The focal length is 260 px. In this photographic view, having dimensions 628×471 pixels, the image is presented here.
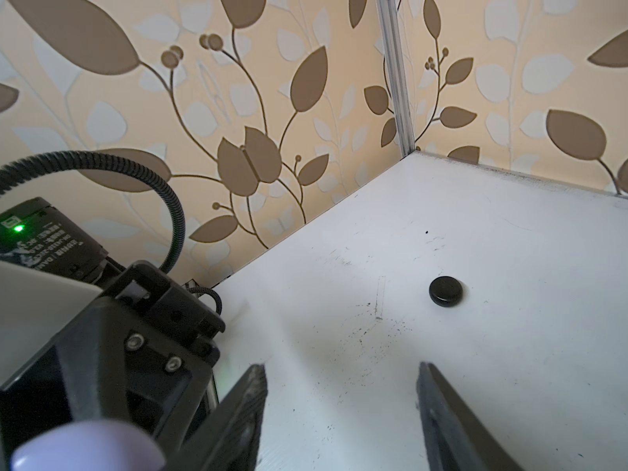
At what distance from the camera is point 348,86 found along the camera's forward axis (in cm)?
69.0

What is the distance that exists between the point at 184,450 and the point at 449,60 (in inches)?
29.90

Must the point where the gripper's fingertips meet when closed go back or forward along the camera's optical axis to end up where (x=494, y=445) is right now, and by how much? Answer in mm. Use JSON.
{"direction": "back", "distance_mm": 38}

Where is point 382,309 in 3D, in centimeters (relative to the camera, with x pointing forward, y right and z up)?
(42.7, 11.5, -11.3)

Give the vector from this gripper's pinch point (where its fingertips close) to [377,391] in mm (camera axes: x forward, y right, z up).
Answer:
(248, 76, -142)

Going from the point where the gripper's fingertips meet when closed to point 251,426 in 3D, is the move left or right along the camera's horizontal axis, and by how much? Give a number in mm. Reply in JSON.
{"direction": "left", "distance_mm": 29}

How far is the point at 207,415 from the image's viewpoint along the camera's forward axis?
38.0 cm

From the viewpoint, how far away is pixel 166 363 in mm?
140

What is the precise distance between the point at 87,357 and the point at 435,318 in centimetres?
38.7

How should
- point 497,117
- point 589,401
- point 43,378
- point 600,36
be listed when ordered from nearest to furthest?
1. point 43,378
2. point 589,401
3. point 600,36
4. point 497,117

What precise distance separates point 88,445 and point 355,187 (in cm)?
80.2

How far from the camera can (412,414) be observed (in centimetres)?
30.9

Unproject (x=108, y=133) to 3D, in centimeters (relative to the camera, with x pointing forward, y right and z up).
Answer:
(52.4, -37.2, 17.6)

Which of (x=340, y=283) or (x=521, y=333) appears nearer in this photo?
(x=521, y=333)

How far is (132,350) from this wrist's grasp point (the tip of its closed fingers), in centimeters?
9.9

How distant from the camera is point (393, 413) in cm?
31.8

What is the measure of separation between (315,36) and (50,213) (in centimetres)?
62.3

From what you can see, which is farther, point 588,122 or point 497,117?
point 497,117

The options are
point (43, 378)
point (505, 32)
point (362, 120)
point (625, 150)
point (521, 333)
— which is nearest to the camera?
point (43, 378)

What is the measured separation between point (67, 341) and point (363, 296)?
39.3cm

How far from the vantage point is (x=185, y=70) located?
53.4 centimetres

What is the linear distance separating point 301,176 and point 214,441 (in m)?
0.688

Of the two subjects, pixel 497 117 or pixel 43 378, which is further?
pixel 497 117

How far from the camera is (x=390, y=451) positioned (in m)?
0.294

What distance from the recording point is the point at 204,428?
0.073 m

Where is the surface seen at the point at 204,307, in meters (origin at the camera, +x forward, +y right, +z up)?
(0.176, -0.068, -0.042)

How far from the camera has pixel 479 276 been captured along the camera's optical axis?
399mm
